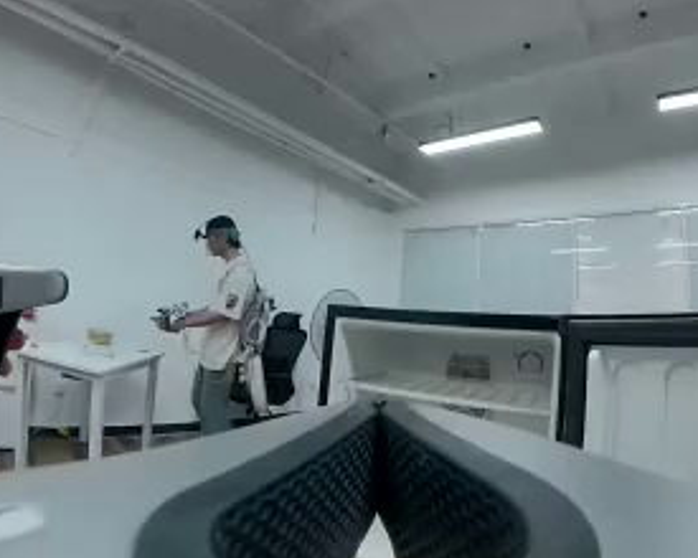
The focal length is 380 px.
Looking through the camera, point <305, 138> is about 374 centimeters away.
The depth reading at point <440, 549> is 8 centimeters.
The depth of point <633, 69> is 296 centimeters.
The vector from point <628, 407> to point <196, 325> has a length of 241 centimeters.
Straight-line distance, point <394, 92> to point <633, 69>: 282 centimeters.
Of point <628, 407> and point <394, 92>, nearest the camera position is point <628, 407>.
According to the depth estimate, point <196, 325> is 240 centimeters from the camera.
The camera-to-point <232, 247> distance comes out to 260 centimeters.
